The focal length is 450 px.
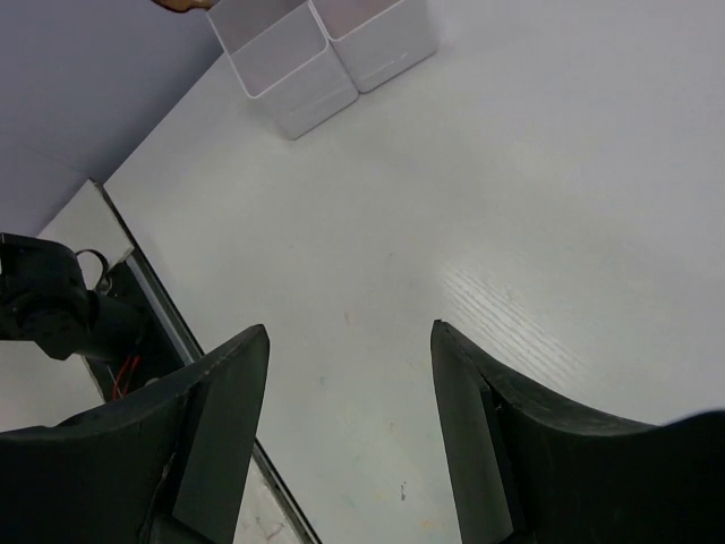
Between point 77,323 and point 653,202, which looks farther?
point 77,323

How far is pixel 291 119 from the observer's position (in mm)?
458

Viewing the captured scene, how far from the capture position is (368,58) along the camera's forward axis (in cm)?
43.3

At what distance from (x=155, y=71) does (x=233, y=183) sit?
25.1 cm

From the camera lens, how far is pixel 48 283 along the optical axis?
36.0 cm

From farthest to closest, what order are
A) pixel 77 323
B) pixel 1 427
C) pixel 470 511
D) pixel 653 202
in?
pixel 1 427, pixel 77 323, pixel 653 202, pixel 470 511

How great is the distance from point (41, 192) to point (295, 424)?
1.721 ft

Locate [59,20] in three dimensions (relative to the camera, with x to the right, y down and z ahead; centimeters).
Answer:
(-35.7, -29.8, 51.9)

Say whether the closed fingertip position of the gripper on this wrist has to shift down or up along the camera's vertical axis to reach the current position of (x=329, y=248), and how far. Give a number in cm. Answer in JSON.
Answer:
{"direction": "up", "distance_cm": 4.4}

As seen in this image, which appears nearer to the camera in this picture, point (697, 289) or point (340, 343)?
point (697, 289)

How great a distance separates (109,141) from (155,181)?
0.457ft

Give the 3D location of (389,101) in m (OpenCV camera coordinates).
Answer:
(0.025, -0.176, 0.453)

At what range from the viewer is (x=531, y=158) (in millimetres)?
365

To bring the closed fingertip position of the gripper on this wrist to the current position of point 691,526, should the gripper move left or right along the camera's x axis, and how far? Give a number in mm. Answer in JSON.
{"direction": "right", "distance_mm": 33}

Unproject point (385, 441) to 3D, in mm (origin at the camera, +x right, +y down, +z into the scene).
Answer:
(16, 122, 329)

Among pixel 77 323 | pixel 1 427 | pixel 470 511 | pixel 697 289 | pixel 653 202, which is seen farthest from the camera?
pixel 1 427

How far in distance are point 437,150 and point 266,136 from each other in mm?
209

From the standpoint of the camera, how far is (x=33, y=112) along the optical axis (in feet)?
1.826

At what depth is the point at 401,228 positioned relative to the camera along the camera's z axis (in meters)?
0.391

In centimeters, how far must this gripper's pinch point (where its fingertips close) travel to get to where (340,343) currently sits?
22.8

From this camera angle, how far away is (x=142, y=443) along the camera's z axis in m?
0.064

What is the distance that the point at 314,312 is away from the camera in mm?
396

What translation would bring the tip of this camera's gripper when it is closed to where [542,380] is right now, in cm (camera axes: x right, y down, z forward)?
(12.5, 5.2, 15.2)

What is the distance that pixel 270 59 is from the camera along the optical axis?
0.451 m

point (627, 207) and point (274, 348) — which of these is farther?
point (274, 348)

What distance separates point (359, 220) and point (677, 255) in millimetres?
246

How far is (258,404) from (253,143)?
0.435 metres
